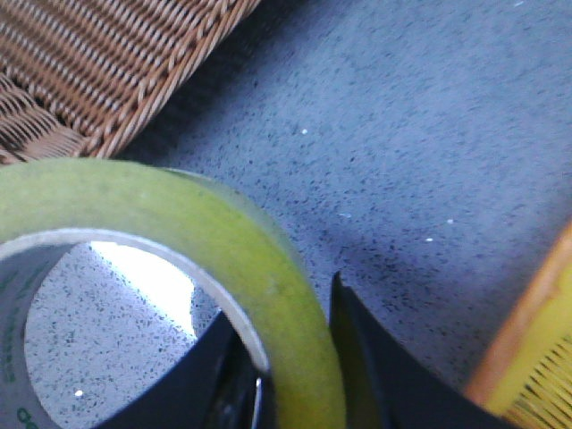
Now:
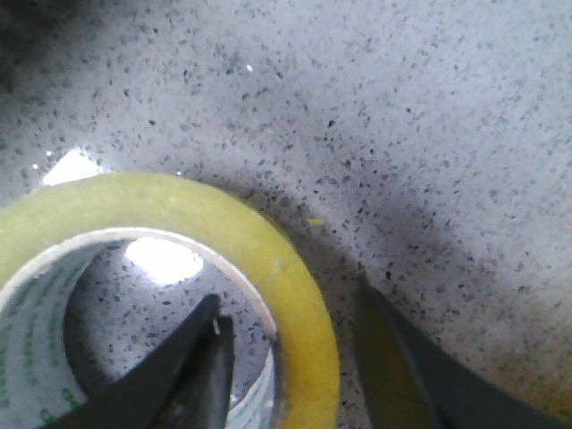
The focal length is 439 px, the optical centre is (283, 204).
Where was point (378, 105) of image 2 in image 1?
[379, 150]
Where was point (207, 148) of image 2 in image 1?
[281, 176]
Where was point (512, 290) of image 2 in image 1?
[469, 257]
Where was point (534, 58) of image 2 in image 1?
[471, 120]
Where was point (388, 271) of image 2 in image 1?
[390, 245]
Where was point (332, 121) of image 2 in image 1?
[352, 159]
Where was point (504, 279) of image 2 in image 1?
[464, 250]
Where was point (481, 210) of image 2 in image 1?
[445, 208]
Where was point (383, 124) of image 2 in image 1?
[382, 160]
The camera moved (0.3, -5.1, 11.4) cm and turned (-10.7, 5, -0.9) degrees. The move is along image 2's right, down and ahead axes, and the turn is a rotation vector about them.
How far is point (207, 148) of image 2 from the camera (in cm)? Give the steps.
In image 1: (281, 176)
Lens distortion: small
With the camera's turn undone = (281, 176) rotated by (10.7, -5, 0.9) degrees = (243, 91)
Shift in y = 91 - 148 = -57 px
Pixels from centre = 91 - 204 = -113 px
Depth = (focal length * move down - pixels from centre * move ahead) / shift = (439 * (-5.1) - (-113) * 11.4) / (-57) = (-2238.9 - (-1288.2)) / (-57) = -950.7 / (-57) = 16.7 cm
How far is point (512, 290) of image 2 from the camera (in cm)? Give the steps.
In image 1: (469, 257)
Lens distortion: small
With the camera's turn undone = (469, 257) rotated by (10.7, -5, 0.9) degrees = (424, 177)
Shift in y = 177 - 290 = -113 px
Pixels from centre = 177 - 204 = -27 px
Depth = (focal length * move down - pixels from centre * move ahead) / shift = (439 * (-5.1) - (-27) * 11.4) / (-113) = (-2238.9 - (-307.8)) / (-113) = -1931.1 / (-113) = 17.1 cm
